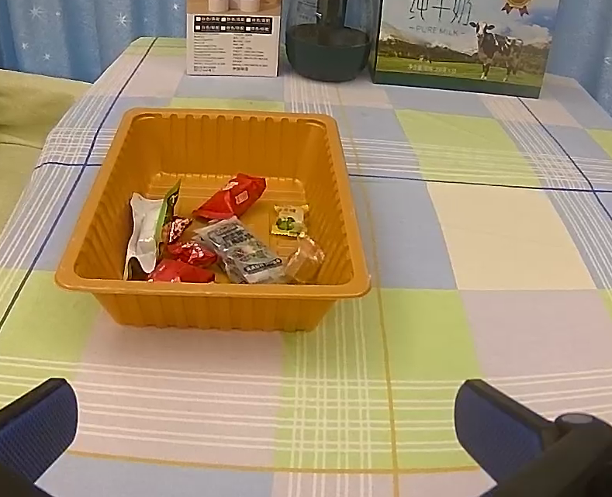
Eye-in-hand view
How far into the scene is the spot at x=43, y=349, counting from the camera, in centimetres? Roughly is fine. 40 cm.
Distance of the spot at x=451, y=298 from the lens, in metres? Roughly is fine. 0.48 m.
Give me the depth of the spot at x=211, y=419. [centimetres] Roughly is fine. 37 cm.
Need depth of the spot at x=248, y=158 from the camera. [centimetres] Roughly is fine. 59 cm.
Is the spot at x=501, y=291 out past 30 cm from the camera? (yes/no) Yes.
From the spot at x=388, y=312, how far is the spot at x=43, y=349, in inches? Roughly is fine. 11 in.
